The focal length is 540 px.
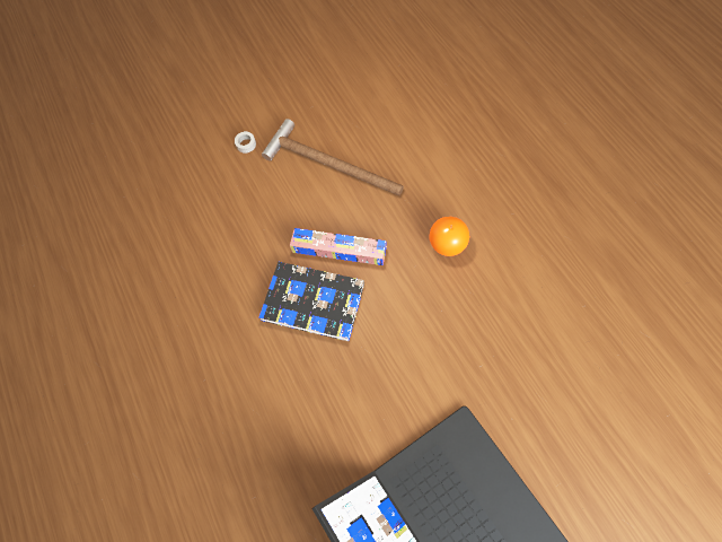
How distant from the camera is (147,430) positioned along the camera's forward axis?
1.05m

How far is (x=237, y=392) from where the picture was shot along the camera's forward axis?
3.514 feet

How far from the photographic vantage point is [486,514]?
37.30 inches

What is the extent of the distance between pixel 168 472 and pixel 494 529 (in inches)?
24.03

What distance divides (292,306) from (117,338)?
378mm

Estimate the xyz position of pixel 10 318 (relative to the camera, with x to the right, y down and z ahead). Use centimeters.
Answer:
(-76.2, 10.4, 116.3)

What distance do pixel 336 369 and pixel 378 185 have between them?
1.397 ft

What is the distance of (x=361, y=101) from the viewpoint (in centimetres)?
133.2

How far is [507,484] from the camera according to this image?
965mm

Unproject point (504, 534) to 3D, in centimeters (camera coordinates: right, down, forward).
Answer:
(25.1, 45.9, 93.4)

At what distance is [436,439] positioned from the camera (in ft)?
3.29

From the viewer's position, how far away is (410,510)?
95.7 cm

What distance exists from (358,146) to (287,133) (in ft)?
0.57

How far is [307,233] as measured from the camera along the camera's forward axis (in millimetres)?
1157

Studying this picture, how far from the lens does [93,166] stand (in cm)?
130.6

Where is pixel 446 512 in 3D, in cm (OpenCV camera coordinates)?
(15.1, 42.8, 95.3)

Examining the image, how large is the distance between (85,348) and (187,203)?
1.262 ft

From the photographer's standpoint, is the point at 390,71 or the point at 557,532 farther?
the point at 390,71

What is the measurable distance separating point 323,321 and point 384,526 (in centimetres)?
39.9
